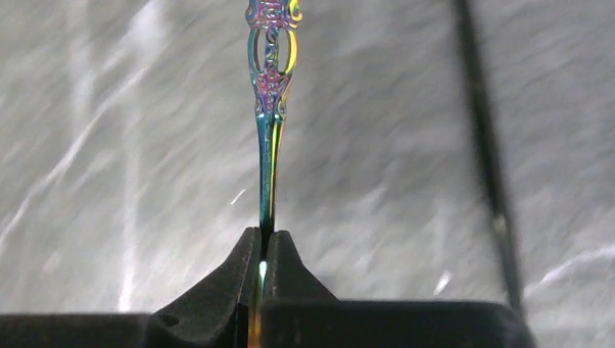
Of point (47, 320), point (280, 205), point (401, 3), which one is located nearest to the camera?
point (47, 320)

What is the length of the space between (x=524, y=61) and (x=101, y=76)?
153 mm

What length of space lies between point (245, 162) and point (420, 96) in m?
0.07

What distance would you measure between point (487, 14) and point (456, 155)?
0.05 metres

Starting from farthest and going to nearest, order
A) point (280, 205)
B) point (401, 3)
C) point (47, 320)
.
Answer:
point (280, 205)
point (401, 3)
point (47, 320)

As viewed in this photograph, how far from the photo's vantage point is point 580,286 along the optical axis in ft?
0.58

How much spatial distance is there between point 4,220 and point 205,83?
0.11 m

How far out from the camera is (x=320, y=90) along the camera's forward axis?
0.531ft

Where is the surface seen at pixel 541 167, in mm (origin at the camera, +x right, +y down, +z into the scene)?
(86, -2, 166)

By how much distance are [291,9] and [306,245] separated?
8.9cm

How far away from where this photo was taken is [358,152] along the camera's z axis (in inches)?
6.58

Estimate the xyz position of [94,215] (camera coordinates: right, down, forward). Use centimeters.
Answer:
(-8.8, 1.7, 17.9)

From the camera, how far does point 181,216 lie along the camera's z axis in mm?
177

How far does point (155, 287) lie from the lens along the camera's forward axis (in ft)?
0.61

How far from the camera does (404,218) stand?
17.3cm

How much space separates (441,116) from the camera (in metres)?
0.16

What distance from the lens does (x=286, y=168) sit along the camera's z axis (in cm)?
17.0

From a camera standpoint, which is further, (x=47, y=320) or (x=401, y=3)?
(x=401, y=3)

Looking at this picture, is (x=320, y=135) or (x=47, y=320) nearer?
(x=47, y=320)

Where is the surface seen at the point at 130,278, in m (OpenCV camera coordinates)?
(-0.076, 0.045, 0.185)

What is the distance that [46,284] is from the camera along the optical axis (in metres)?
0.19

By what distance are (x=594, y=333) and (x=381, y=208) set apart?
10.1 centimetres
